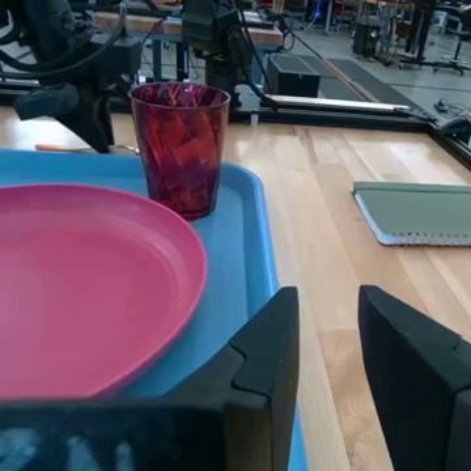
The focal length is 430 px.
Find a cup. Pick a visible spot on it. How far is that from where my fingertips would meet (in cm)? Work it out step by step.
Where the fingertips would meet: pixel (334, 308), depth ≈ 10.9 cm
Cup: pixel (181, 110), depth ≈ 34.9 cm
Ahead = object depth − fingertip depth = 34.9 − 10.9 = 24.0 cm
Right of the fingertips ≈ -10.2 cm
Down from the fingertips ≈ -12.2 cm
Distance = √(ahead² + right² + down²) = √(24.0² + (-10.2)² + (-12.2)²) = 28.8 cm
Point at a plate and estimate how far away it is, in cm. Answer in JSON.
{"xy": [41, 276], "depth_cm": 31.1}
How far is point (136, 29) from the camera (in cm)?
173.7
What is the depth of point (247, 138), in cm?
63.8
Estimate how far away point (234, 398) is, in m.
0.054
